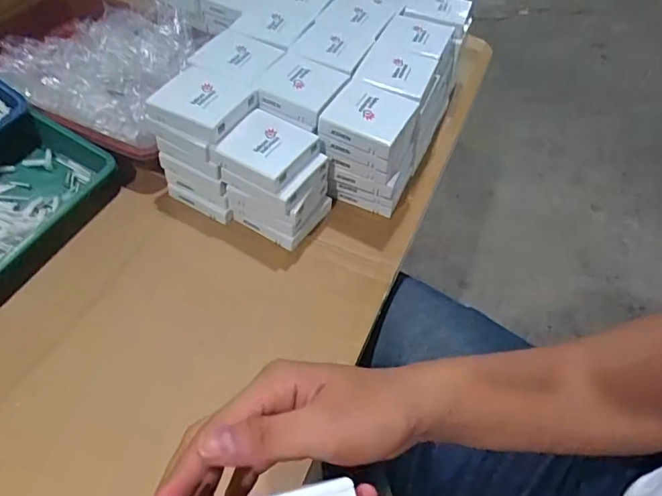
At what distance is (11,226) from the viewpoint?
530mm

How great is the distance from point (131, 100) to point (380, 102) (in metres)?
0.32

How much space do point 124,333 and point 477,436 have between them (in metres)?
0.40

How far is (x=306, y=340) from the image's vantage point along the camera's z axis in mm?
539

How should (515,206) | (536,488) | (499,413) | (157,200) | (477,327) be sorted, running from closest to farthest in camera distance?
(499,413) < (536,488) < (477,327) < (157,200) < (515,206)

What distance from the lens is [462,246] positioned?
62.75 inches

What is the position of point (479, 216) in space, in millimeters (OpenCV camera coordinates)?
(479, -101, 1638)

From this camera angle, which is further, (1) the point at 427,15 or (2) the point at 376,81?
(1) the point at 427,15

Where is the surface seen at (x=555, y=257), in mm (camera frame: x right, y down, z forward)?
(730, 32, 1651)

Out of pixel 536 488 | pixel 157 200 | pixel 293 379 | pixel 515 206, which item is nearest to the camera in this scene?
pixel 293 379

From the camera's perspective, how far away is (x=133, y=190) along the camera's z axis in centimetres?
61.3

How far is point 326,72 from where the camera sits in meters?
0.59

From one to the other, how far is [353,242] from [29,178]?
0.38 metres

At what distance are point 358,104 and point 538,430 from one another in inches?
14.42

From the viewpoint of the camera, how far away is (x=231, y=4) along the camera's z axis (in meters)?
0.69

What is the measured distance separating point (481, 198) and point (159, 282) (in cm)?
128.3

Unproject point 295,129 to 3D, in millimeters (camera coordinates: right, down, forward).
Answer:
(-39, -128, 549)

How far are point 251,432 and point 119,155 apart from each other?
45.0 centimetres

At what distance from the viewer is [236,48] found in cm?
58.8

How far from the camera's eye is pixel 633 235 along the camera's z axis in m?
1.74

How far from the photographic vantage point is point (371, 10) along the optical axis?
70.2 cm

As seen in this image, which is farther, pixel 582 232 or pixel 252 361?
pixel 582 232

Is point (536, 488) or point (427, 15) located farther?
point (427, 15)
